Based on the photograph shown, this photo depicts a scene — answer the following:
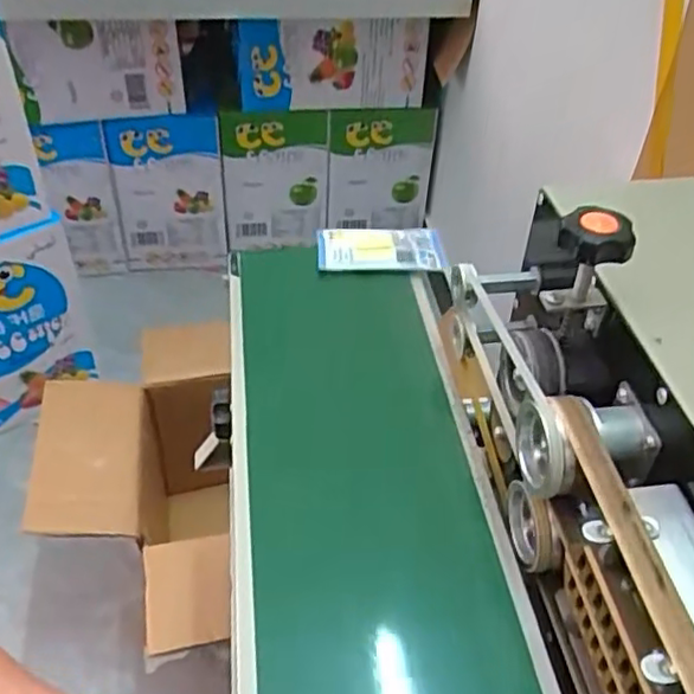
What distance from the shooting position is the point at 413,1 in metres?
1.34

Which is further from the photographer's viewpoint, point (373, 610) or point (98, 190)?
point (98, 190)

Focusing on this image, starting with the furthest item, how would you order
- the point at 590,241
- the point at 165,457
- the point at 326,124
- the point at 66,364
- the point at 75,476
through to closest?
the point at 326,124
the point at 66,364
the point at 165,457
the point at 75,476
the point at 590,241

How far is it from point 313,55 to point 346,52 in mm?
68

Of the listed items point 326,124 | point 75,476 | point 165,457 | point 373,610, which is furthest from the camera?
point 326,124

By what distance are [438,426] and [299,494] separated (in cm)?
14.5

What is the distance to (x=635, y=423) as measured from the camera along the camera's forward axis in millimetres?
377

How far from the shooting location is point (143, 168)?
1.54 metres

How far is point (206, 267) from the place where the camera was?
1708 millimetres

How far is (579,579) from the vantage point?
0.35 meters

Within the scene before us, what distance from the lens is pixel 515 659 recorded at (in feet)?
2.20

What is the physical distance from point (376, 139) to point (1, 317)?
2.774 feet

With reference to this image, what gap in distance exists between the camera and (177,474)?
3.915ft

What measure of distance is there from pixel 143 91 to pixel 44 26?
0.701 feet

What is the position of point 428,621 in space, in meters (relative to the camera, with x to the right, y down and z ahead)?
(0.075, 0.253, 0.680)

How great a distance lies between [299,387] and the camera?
600 mm

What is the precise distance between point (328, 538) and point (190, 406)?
0.47m

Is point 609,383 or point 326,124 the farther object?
point 326,124

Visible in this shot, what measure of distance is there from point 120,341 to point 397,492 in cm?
106.6

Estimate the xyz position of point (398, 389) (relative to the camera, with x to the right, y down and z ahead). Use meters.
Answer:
(0.041, 0.034, 0.591)

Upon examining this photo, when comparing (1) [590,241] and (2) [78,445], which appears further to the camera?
(2) [78,445]

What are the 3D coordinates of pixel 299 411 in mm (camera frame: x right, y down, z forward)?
(-40, 54, 610)

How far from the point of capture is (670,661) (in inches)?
10.92
